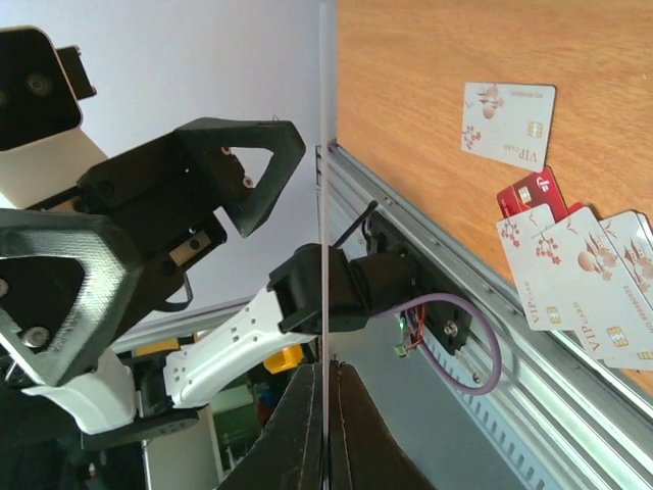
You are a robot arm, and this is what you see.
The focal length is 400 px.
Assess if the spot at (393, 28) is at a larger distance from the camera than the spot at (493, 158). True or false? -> true
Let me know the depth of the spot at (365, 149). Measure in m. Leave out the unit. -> 0.510
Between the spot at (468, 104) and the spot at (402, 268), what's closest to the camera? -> spot at (468, 104)
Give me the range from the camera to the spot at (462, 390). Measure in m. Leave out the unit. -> 0.374
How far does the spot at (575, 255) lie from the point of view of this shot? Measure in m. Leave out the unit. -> 0.249
